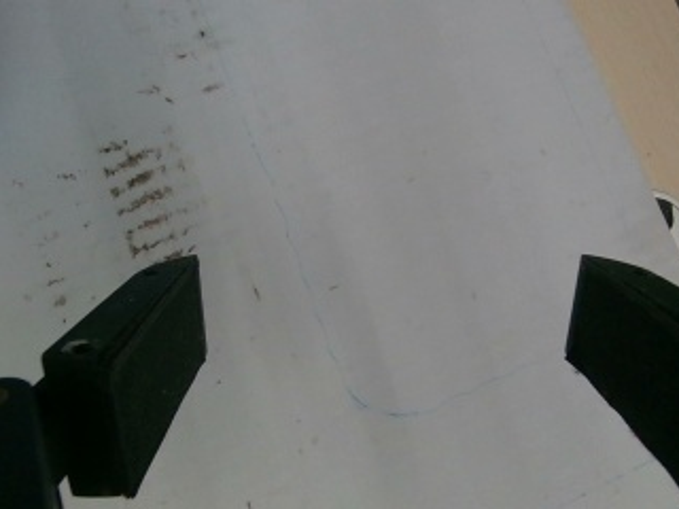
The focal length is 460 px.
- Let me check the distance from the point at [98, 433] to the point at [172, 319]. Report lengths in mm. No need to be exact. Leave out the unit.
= 23
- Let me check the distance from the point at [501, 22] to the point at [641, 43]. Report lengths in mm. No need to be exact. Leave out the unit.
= 103
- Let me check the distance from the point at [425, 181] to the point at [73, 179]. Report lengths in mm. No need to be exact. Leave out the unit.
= 184
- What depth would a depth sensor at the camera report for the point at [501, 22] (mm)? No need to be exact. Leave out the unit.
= 268
